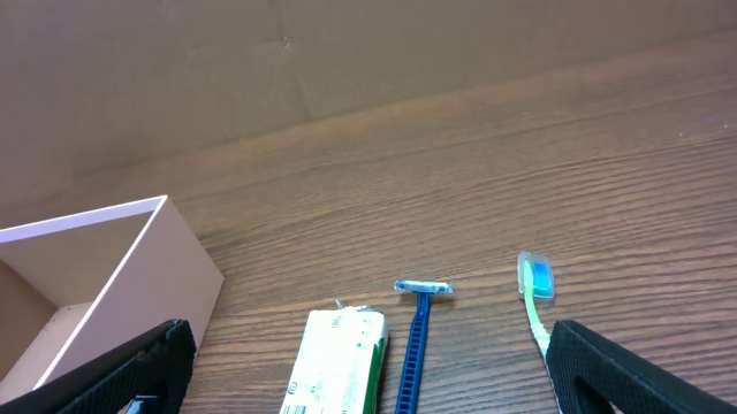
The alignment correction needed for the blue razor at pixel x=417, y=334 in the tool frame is 1.4 inches to the right and 4.7 inches down.
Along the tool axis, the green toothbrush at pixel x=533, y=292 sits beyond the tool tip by 5.8 inches.
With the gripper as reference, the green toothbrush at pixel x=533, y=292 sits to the right.
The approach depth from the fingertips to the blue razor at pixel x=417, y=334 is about 5.0 inches.
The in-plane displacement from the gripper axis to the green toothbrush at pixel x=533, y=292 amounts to 4.7 inches to the right and 3.8 inches down.
